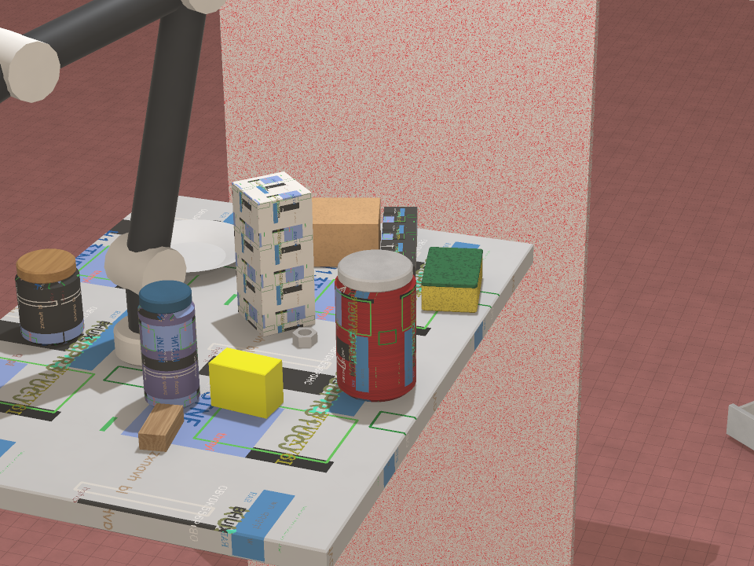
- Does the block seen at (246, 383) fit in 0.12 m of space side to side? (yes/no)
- yes
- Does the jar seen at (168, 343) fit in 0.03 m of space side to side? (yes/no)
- no
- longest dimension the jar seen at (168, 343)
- around 0.14 m
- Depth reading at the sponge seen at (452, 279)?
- around 2.10 m
